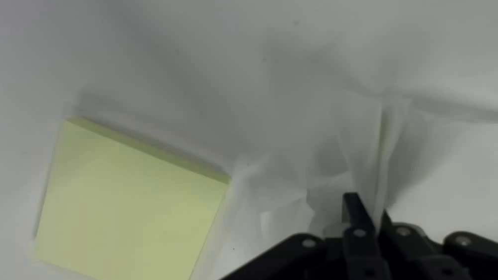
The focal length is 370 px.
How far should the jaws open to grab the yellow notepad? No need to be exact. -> 78 millimetres
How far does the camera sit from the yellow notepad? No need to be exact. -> 178 millimetres
